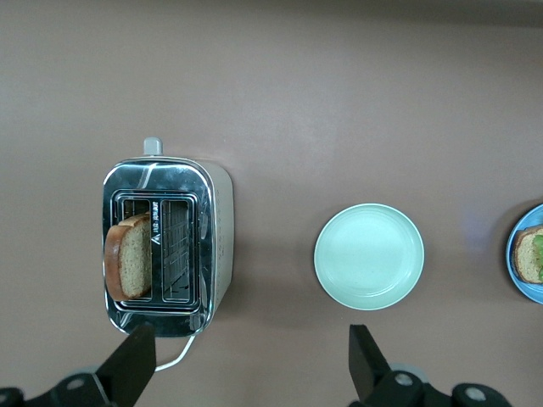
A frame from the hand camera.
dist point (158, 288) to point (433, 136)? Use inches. Approx. 20.7 inches.
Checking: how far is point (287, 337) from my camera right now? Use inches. Approx. 25.1 inches.
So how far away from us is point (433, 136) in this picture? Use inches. Approx. 23.2 inches.
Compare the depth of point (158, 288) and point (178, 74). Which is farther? Point (178, 74).
